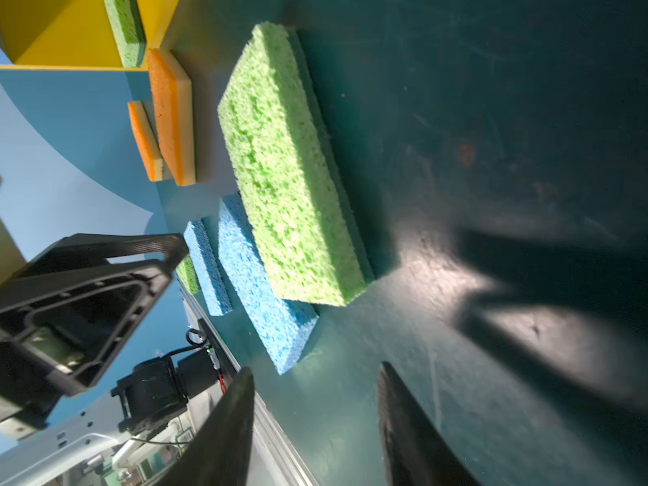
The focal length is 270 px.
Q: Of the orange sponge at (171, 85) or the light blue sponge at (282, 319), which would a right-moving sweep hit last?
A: the light blue sponge
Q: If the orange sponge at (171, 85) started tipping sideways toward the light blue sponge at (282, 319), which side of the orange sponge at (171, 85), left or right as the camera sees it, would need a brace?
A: right
